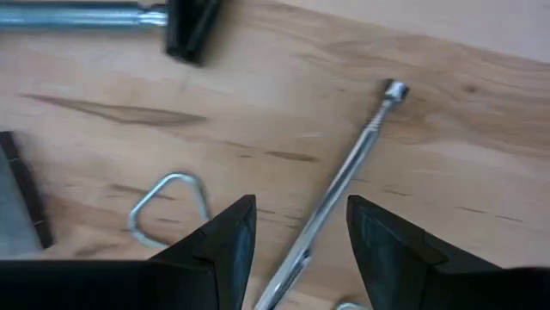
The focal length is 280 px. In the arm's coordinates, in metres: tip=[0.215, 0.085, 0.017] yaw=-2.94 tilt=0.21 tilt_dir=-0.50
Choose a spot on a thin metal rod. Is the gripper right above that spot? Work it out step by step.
Thin metal rod: at (344, 186)
Where the gripper would land: (307, 181)
Gap right in the picture ≈ 0.017 m
Gap up in the picture ≈ 0.000 m
Picture right, in the arm's axes = (cos(yaw), sin(yaw)) = (cos(-2.94), sin(-2.94)) = (-0.980, -0.200)
Picture up, in the arm's axes = (-sin(yaw), cos(yaw)) = (0.200, -0.980)
Move = gap right · picture right + gap up · picture up = 0.017 · (-0.980, -0.200) + 0.000 · (0.200, -0.980) = (-0.017, -0.003) m
New position = tip + move = (0.215, 0.085) + (-0.017, -0.003) = (0.198, 0.082) m
Length of the move = √((-0.017)² + (-0.003)²) = 0.017 m
Lined up (within 0.02 m)? 0.017 < 0.02, so yes
